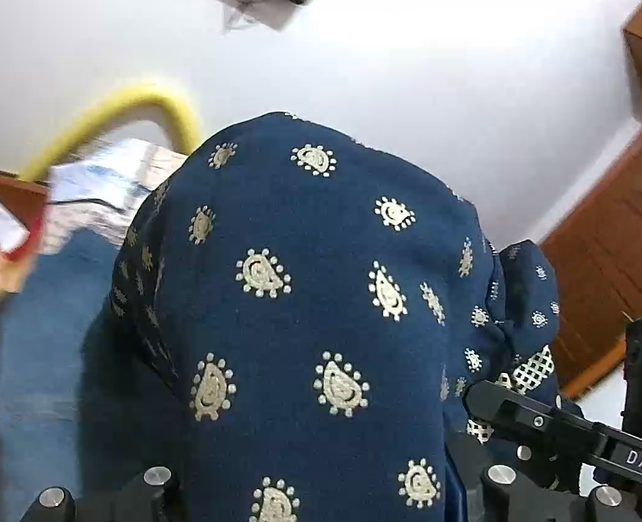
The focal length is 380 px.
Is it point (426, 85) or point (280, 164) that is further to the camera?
point (426, 85)

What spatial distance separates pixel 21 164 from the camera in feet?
3.14

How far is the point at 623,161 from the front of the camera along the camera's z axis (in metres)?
1.67

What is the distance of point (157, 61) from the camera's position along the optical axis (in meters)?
0.95

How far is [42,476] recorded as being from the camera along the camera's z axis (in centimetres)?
14.0

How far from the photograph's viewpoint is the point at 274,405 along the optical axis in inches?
2.77

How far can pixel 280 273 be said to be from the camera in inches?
3.25

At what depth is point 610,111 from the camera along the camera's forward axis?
1.56 meters

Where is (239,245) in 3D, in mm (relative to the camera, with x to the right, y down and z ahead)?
(-19, -4, 87)

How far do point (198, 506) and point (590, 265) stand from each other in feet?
7.41

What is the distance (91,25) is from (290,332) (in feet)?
3.92

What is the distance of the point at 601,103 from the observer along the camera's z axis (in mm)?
1508

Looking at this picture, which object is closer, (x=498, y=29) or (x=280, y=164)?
(x=280, y=164)

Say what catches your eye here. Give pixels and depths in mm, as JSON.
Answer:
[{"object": "large navy garment", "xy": [305, 340], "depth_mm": 76}]

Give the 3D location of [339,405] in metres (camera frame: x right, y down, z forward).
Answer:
(0.004, 0.029, 0.071)

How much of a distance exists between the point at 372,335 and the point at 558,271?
2.26m

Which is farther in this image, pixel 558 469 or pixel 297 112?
pixel 297 112

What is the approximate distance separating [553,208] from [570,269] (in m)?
0.40
